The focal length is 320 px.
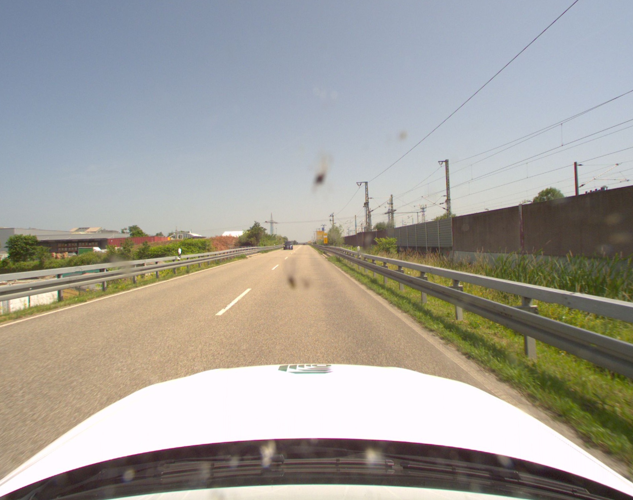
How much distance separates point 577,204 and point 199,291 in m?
13.6

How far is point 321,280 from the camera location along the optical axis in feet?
43.1

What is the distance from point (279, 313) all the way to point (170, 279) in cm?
845

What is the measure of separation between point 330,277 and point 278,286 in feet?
11.2

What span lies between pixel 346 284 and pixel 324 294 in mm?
2357

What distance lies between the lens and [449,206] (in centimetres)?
5031

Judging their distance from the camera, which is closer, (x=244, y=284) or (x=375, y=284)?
(x=375, y=284)

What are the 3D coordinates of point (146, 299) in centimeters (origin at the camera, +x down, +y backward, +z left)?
(136, -880, 472)

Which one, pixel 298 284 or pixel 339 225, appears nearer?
pixel 298 284

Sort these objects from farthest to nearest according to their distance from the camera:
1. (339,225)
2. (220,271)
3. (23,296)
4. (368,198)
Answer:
(339,225) > (368,198) > (220,271) > (23,296)

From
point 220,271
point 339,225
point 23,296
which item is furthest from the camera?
point 339,225

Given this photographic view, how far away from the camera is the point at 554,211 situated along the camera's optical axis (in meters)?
13.3

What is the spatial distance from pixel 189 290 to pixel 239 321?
507 centimetres

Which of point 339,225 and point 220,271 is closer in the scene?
point 220,271

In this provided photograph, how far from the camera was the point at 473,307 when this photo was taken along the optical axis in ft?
17.8

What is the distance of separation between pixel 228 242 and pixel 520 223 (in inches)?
1963

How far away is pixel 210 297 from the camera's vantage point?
9261mm

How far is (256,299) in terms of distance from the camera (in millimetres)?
8994

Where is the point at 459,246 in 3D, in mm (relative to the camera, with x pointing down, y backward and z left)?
(-244, -21289, -9089)

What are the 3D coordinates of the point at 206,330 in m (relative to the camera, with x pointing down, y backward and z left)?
(1.39, -5.66, 1.95)

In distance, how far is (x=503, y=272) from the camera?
949 centimetres

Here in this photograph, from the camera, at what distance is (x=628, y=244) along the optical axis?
10454mm

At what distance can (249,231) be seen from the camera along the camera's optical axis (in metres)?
55.9
